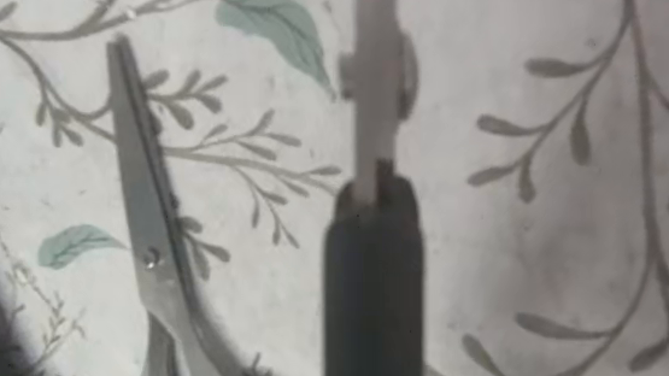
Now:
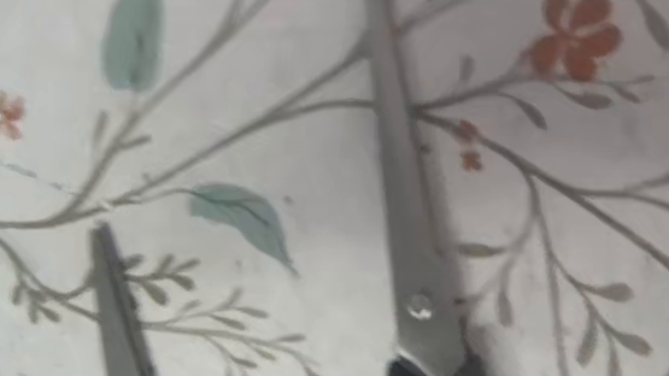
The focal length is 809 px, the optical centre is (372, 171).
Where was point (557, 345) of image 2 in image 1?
[645, 189]
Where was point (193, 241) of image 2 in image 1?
[222, 55]
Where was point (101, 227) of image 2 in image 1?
[120, 40]
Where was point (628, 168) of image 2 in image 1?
out of view
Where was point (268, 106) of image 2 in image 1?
out of view
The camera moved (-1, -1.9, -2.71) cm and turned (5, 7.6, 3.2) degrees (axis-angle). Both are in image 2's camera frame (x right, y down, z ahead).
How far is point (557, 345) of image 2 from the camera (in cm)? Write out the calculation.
Match in image 1: (645, 189)
Lens distortion: small, but non-square pixels can throw off triangulation
Estimated depth ≈ 15.2 cm
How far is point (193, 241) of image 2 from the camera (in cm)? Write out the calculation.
Match in image 1: (222, 55)
Lens distortion: small, but non-square pixels can throw off triangulation
Estimated depth ≈ 17.3 cm
